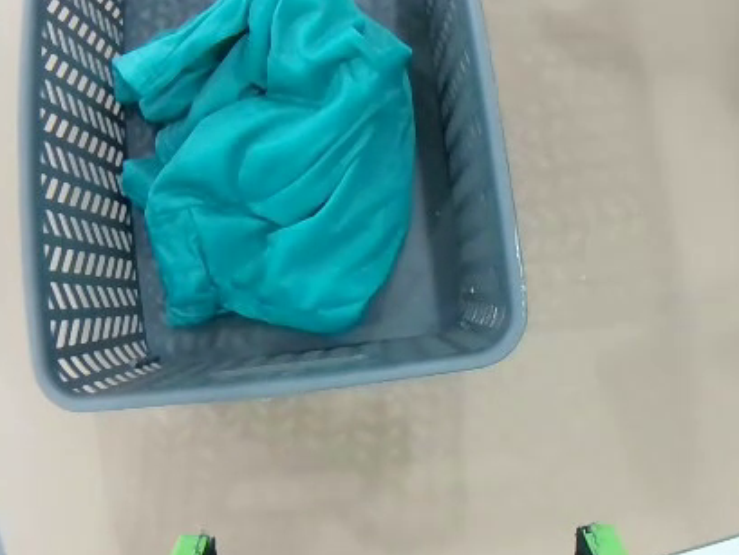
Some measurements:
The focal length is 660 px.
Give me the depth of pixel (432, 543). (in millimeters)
390
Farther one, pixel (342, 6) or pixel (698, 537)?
pixel (698, 537)
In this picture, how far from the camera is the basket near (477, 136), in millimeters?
300
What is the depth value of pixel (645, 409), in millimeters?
391
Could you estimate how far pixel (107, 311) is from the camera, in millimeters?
353
